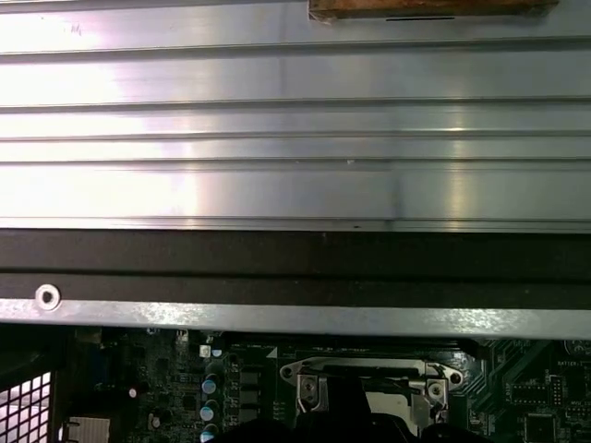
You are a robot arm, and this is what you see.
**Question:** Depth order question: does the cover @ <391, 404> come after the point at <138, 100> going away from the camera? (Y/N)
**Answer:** N.

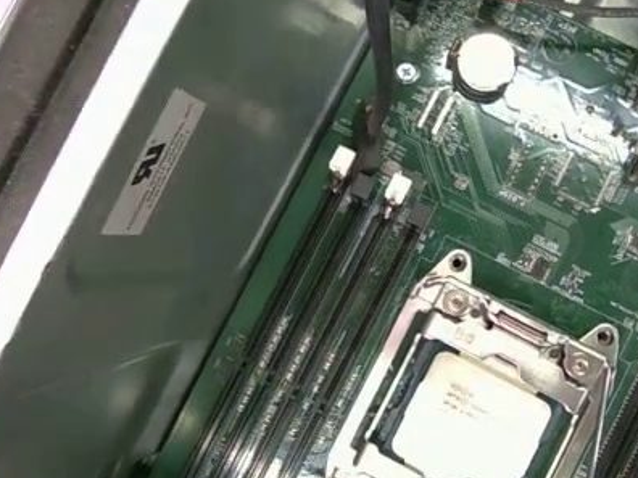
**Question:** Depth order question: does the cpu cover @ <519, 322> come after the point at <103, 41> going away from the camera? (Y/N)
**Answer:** Y.

